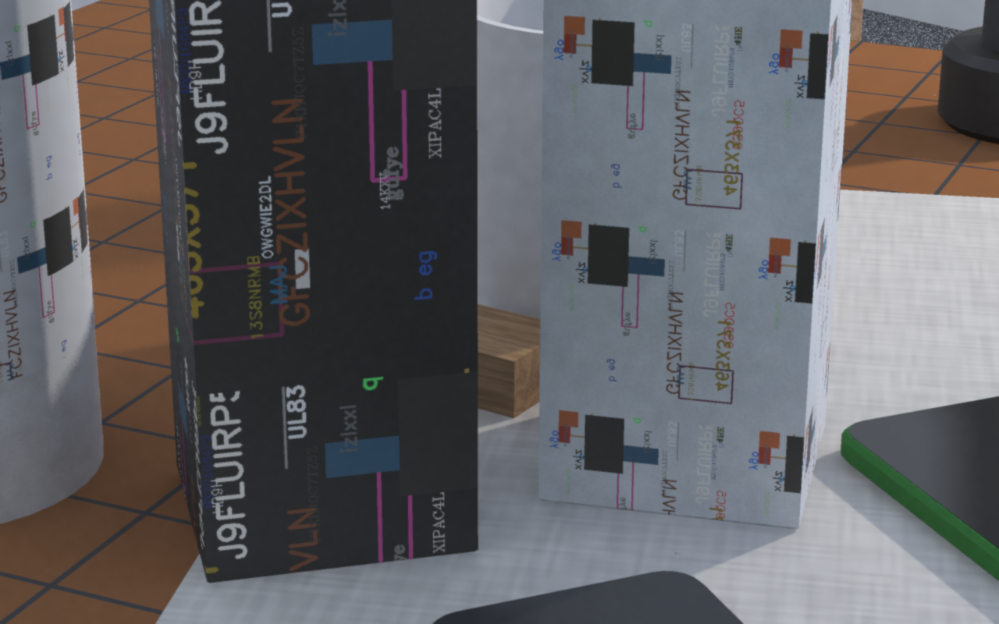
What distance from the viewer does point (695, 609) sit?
1.667ft

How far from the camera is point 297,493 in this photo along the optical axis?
532 mm

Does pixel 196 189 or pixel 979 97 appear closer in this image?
pixel 196 189

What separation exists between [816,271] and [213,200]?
0.154 m

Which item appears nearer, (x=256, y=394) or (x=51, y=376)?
(x=256, y=394)

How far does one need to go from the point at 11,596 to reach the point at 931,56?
2.001ft

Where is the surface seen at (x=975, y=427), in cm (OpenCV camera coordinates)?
(13.4, 3.2, 60.4)

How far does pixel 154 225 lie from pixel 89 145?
0.106 m

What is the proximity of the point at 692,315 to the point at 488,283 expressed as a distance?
0.129 metres

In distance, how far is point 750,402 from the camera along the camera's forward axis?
55.3 centimetres

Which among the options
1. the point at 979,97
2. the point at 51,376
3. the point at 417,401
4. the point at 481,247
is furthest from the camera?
the point at 979,97

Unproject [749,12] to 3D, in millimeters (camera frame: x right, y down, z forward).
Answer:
(60, -72, 516)

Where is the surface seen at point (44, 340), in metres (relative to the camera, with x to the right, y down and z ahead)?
(-0.119, 0.007, 0.562)

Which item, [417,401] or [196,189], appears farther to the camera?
[417,401]

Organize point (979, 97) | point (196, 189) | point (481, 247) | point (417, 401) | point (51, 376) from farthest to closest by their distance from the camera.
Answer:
point (979, 97) > point (481, 247) > point (51, 376) > point (417, 401) > point (196, 189)

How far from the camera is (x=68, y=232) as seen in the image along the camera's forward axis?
564 millimetres

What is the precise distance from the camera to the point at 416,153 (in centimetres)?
50.7

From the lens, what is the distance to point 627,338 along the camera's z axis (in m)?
0.555

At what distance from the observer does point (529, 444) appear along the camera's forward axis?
2.008 ft

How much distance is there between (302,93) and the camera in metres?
0.495

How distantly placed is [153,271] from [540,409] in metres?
0.223

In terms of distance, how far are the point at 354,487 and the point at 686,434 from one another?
3.52 inches

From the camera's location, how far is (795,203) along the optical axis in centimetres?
53.0
